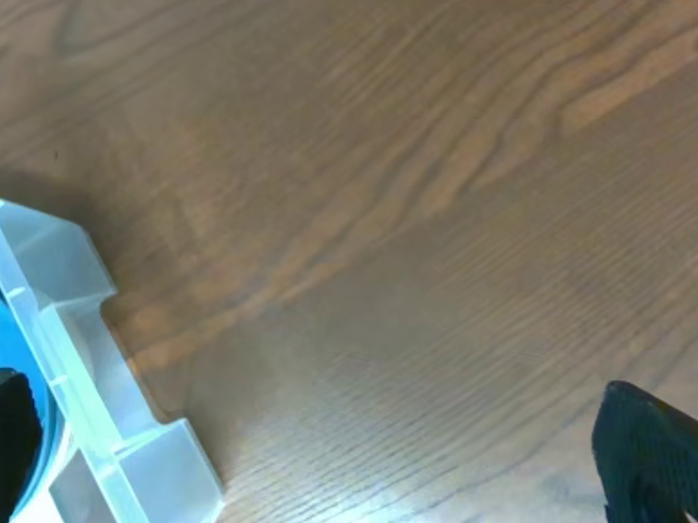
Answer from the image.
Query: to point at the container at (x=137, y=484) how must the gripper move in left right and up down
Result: left 8.9 centimeters, down 18.6 centimeters
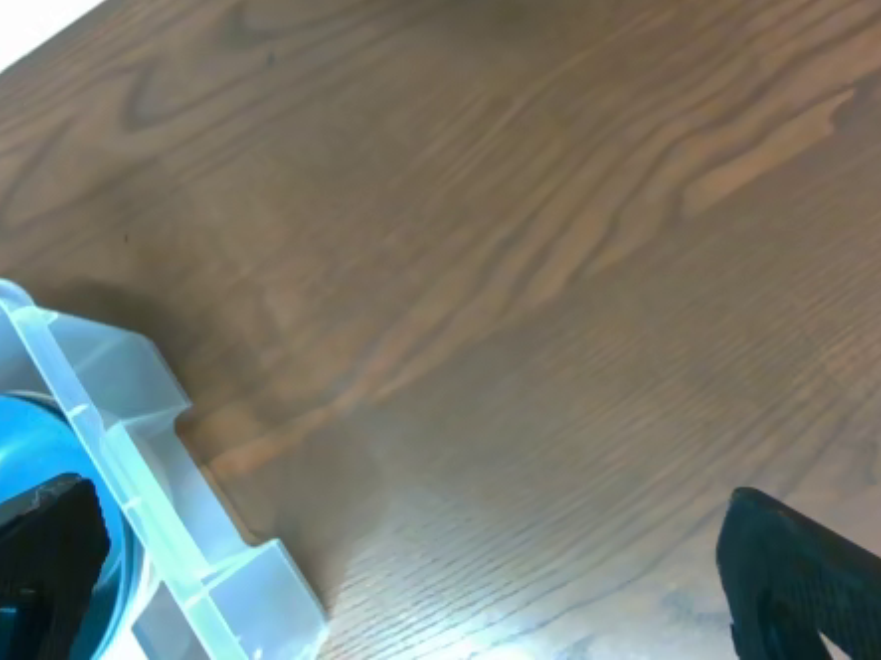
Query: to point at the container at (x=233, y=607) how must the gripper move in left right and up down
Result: left 8.4 centimeters, down 20.0 centimeters
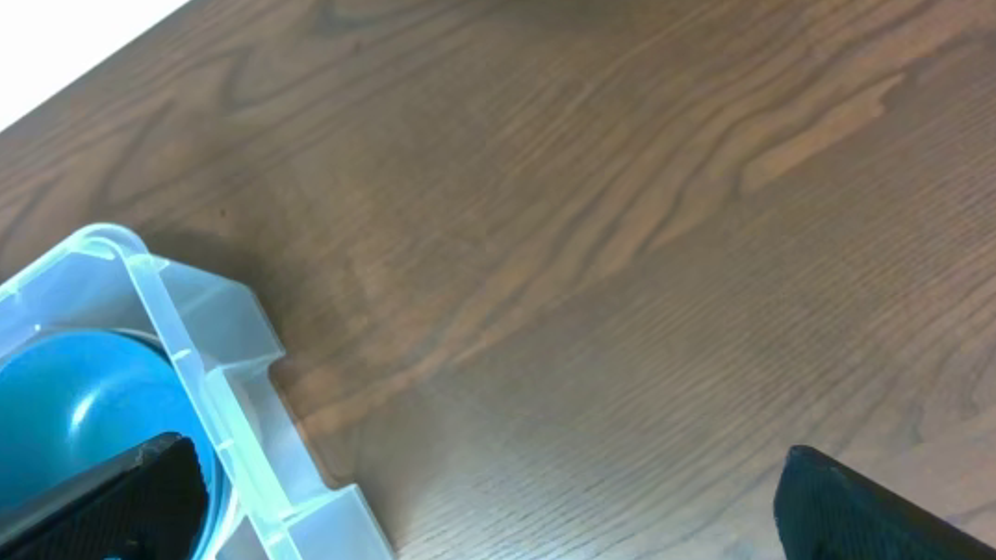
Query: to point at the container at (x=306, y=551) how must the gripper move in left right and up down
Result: left 8.9 centimeters, down 18.6 centimeters
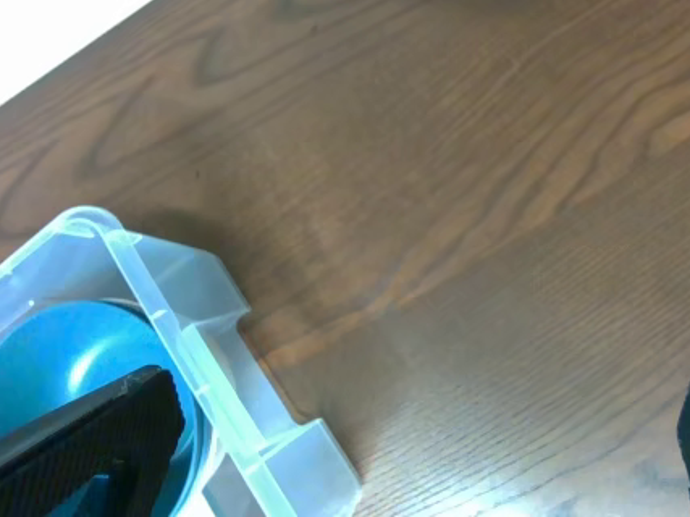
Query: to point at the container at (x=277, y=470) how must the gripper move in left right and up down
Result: left 8.7 centimeters, down 19.2 centimeters
